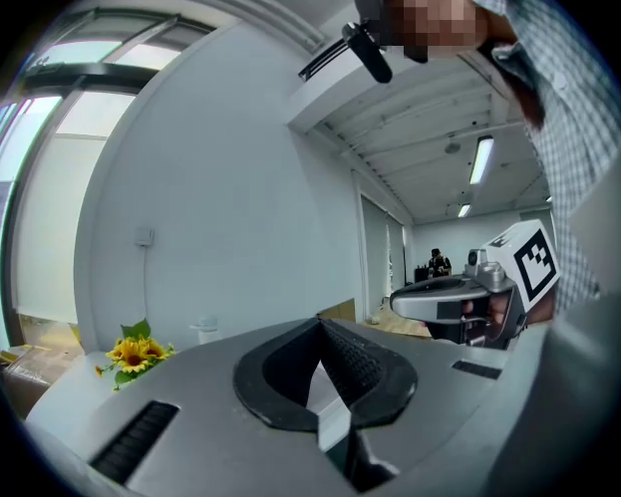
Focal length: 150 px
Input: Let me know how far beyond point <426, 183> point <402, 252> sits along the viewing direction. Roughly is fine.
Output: 169 centimeters
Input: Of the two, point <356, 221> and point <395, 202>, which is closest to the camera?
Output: point <356, 221>
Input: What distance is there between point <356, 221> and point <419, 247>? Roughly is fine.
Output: 376 centimeters
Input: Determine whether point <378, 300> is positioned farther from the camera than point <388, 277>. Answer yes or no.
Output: no
